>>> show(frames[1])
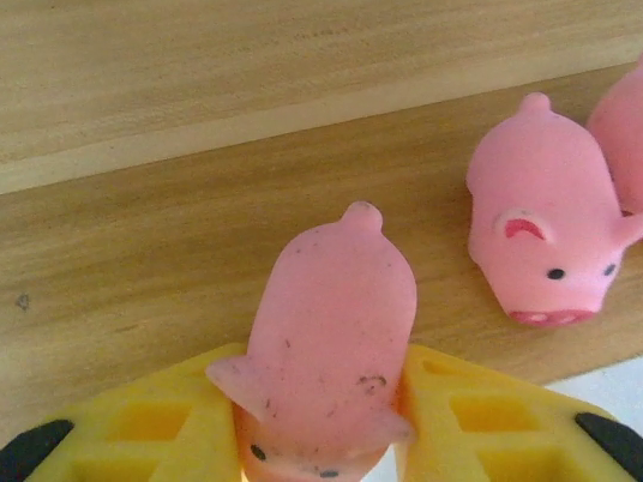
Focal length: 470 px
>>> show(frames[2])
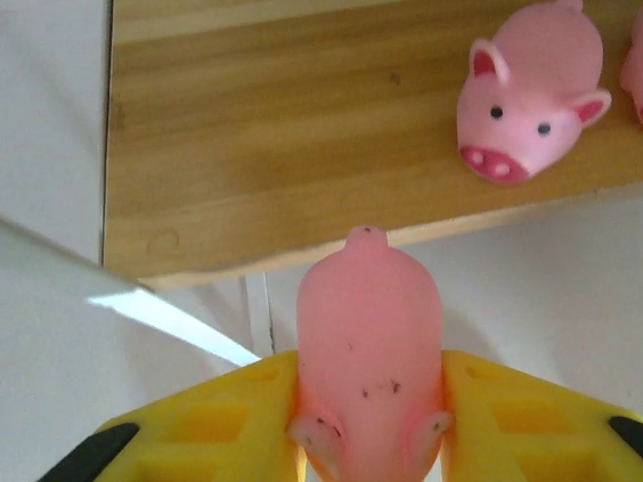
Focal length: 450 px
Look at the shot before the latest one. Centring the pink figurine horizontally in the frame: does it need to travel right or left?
left
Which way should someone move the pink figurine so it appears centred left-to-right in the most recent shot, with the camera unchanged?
left
